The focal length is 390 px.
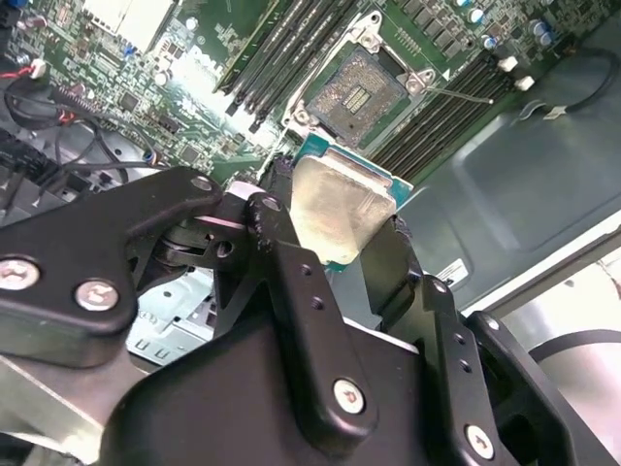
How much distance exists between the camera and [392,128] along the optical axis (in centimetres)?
29.9

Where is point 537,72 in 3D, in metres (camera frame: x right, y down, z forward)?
(0.165, -0.115, 0.275)

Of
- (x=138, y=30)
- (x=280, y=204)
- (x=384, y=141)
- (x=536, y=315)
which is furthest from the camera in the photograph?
(x=536, y=315)

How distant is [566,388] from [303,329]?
1.139ft

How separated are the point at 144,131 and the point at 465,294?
265 millimetres

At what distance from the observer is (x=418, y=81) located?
277 millimetres

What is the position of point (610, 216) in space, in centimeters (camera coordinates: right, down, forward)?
(13.6, -0.7, 17.1)

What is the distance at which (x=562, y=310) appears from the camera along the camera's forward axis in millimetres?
348

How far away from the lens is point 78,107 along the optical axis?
29.2cm

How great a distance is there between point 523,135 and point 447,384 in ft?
0.81

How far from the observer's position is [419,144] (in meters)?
0.31

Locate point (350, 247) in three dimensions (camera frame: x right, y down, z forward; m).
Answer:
(0.017, 0.006, 0.158)

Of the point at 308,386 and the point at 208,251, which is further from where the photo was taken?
the point at 208,251

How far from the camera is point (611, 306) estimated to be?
35.1 centimetres

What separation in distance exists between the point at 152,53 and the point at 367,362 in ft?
0.90

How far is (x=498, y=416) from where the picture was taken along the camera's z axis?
0.315ft

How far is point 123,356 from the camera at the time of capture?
0.06 meters

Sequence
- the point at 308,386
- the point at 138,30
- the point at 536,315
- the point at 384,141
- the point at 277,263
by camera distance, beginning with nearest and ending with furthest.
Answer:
the point at 308,386, the point at 277,263, the point at 138,30, the point at 384,141, the point at 536,315

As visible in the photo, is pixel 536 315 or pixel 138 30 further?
pixel 536 315

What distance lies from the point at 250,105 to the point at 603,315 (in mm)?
353

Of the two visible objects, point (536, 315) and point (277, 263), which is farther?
point (536, 315)

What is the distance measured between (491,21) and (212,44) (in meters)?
0.19

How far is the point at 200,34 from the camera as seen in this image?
0.868 ft
